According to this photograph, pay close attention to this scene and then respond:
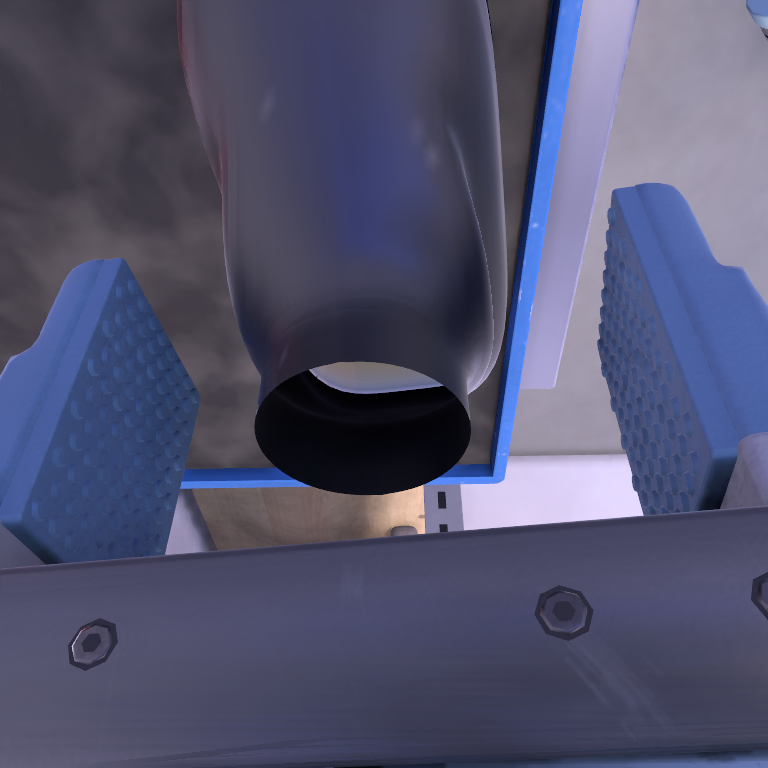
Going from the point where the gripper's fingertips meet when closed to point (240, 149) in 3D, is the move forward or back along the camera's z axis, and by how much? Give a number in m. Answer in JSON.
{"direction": "back", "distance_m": 0.019}

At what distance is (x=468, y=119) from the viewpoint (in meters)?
0.119

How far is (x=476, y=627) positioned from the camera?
0.201 ft

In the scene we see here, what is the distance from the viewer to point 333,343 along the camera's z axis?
0.337 ft

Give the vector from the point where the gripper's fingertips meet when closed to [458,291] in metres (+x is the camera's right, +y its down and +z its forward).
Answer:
(0.013, -0.001, -0.016)

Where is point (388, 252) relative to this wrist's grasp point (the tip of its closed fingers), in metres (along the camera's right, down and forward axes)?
(0.002, -0.006, -0.021)

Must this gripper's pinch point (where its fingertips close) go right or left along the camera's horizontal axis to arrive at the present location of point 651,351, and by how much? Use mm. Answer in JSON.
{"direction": "right", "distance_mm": 38}

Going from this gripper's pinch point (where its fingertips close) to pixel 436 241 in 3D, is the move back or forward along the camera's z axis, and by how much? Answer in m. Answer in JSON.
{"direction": "back", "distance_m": 0.019}

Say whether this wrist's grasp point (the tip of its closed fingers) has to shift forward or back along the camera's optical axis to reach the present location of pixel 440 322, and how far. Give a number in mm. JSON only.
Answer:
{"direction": "back", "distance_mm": 19}

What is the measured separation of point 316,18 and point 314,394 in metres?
0.081

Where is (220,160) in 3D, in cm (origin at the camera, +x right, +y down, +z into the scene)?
(-2.8, -3.8, 12.1)

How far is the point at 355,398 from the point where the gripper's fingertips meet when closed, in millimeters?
65

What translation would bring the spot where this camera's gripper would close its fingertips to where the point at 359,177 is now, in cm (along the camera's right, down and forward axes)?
(-0.2, -1.7, -2.2)

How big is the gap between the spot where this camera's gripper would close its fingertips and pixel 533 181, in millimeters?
206

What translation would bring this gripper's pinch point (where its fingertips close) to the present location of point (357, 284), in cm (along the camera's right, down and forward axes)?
(-0.3, -0.1, -2.2)

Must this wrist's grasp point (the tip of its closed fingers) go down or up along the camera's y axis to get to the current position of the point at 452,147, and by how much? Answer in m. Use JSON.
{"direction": "up", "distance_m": 0.023}

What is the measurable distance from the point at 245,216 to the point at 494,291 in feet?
0.196

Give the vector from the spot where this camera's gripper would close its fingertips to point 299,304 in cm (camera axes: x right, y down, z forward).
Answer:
(-1.2, 0.2, -2.0)

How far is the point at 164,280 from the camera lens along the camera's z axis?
0.361 m

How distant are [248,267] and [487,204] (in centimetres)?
4.8
